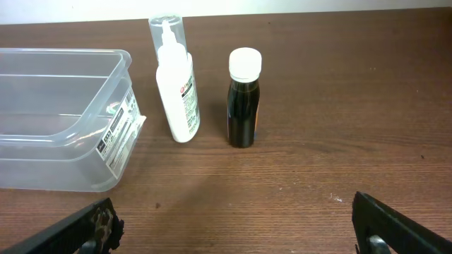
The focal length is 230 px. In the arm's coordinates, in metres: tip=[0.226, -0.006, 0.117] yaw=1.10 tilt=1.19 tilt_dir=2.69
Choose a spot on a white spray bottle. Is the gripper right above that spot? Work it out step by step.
White spray bottle: pixel (176, 80)
Going straight down, the gripper lands: below the picture
Error right in the picture ~ -0.048 m
Error up in the picture ~ 0.144 m
Picture right, in the arm's axes = (cos(yaw), sin(yaw)) = (cos(1.10), sin(1.10)) = (0.454, 0.891)
Picture up, in the arm's axes = (-sin(yaw), cos(yaw)) = (-0.891, 0.454)
Move = error right * picture right + error up * picture up = -0.048 * (0.454, 0.891) + 0.144 * (-0.891, 0.454) = (-0.150, 0.023) m
New position = tip + move = (0.226, -0.006) + (-0.150, 0.023) = (0.076, 0.017) m
Length of the move = sqrt((-0.150)**2 + 0.023**2) = 0.152 m
Lined up (within 0.02 m)? 0.152 >= 0.02, so no
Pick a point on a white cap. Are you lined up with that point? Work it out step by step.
White cap: pixel (245, 64)
Going straight down, the gripper lands: below the picture
Error right in the picture ~ 0.017 m
Error up in the picture ~ 0.145 m
Picture right, in the arm's axes = (cos(yaw), sin(yaw)) = (cos(1.10), sin(1.10)) = (0.454, 0.891)
Picture up, in the arm's axes = (-sin(yaw), cos(yaw)) = (-0.891, 0.454)
Move = error right * picture right + error up * picture up = 0.017 * (0.454, 0.891) + 0.145 * (-0.891, 0.454) = (-0.121, 0.081) m
New position = tip + move = (0.226, -0.006) + (-0.121, 0.081) = (0.105, 0.075) m
Length of the move = sqrt((-0.121)**2 + 0.081**2) = 0.146 m
Lined up (within 0.02 m)? 0.146 >= 0.02, so no
